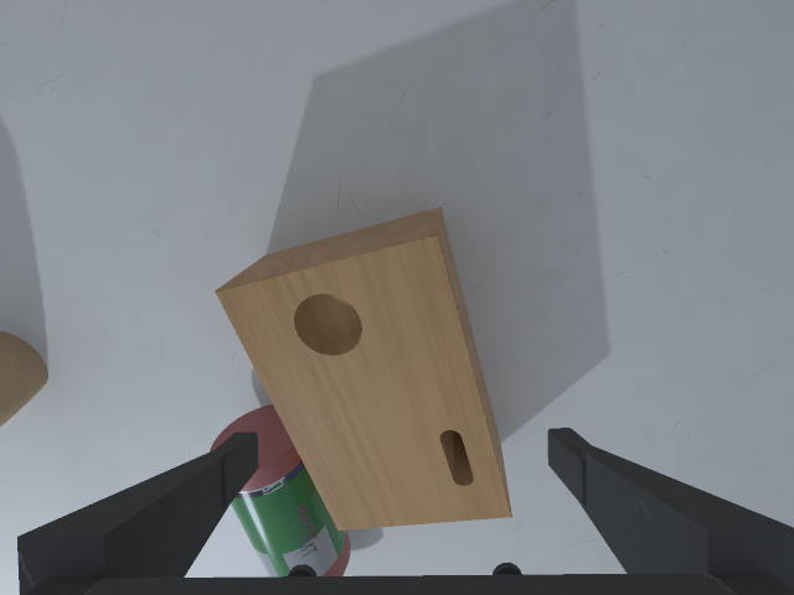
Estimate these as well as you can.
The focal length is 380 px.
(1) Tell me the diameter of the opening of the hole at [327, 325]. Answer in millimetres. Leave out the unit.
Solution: 35
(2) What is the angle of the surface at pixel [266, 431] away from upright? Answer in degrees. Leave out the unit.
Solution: 0
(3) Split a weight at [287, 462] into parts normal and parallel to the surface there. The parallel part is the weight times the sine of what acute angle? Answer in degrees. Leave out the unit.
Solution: 56
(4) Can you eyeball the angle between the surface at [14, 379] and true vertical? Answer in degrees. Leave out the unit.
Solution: 10
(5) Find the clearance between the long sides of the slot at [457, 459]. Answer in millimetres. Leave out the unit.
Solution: 12
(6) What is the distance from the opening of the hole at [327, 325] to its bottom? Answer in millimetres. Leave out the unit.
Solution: 14
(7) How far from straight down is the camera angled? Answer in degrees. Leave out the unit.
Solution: 26
